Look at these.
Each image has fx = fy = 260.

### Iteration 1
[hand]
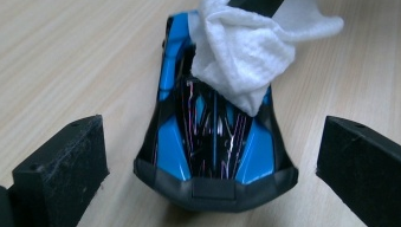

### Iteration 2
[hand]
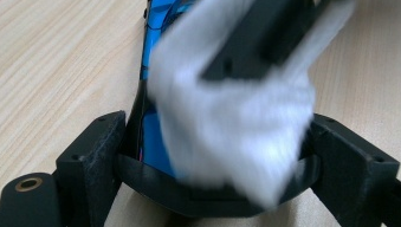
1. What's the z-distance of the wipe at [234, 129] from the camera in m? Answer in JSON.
{"result_m": 0.066}
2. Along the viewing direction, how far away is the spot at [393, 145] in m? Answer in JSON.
{"result_m": 0.126}
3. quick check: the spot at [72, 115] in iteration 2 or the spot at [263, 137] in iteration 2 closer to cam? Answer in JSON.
{"result": "spot at [263, 137] in iteration 2"}
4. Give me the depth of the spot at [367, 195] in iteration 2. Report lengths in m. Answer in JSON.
{"result_m": 0.062}
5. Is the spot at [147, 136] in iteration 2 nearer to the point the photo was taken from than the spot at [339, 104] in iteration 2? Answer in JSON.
{"result": true}
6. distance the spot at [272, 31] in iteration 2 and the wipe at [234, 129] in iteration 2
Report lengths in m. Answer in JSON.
{"result_m": 0.027}
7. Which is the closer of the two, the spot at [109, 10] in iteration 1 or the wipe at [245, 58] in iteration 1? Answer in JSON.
{"result": "wipe at [245, 58] in iteration 1"}
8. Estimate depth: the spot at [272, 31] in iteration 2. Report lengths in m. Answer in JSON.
{"result_m": 0.067}
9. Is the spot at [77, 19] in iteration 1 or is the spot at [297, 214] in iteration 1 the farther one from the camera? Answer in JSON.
{"result": "spot at [77, 19] in iteration 1"}
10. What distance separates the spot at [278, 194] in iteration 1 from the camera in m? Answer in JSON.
{"result_m": 0.102}
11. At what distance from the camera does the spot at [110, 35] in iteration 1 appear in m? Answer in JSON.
{"result_m": 0.201}
